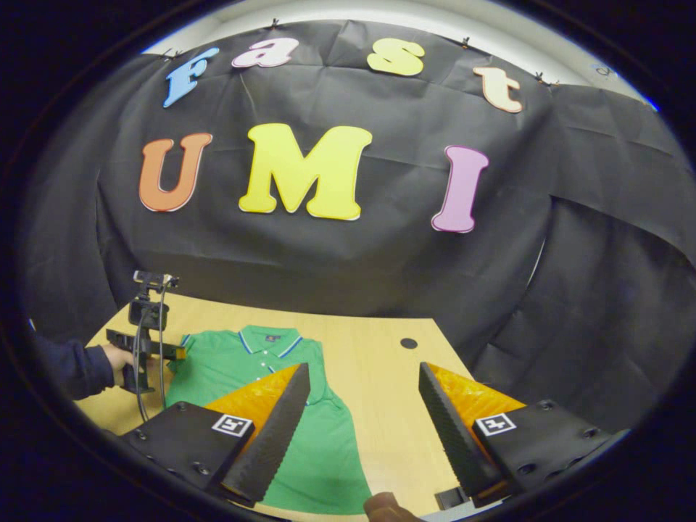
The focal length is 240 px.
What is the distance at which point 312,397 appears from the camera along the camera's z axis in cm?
40.8

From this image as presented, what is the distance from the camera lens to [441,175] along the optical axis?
0.622 meters

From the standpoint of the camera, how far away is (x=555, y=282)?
58.9 centimetres

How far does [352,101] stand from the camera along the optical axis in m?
0.557

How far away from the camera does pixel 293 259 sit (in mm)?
681

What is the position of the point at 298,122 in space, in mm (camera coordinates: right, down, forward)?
(-156, -472, 568)

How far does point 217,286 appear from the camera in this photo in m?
0.698

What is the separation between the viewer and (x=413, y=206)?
0.650 m

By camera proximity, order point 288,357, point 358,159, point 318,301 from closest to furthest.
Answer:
point 288,357 → point 358,159 → point 318,301

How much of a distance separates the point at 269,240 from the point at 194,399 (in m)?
0.528

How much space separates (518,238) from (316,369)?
2.702 ft

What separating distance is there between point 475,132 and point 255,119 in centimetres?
71.7

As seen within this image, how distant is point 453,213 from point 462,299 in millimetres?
361

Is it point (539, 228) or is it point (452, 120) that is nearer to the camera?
point (452, 120)

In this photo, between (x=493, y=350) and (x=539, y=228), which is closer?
(x=539, y=228)

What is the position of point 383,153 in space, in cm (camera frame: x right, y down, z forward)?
(9.7, -35.8, 60.6)

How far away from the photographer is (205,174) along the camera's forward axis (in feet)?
1.906

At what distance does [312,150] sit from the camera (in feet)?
1.954

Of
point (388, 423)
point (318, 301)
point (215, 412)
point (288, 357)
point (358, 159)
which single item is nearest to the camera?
point (215, 412)

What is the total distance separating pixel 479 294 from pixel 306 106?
94.5cm

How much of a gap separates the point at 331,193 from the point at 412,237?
0.283 m

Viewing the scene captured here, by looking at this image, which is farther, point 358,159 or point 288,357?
point 358,159

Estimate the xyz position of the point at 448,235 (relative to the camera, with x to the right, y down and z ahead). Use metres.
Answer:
(0.315, -0.094, 0.681)
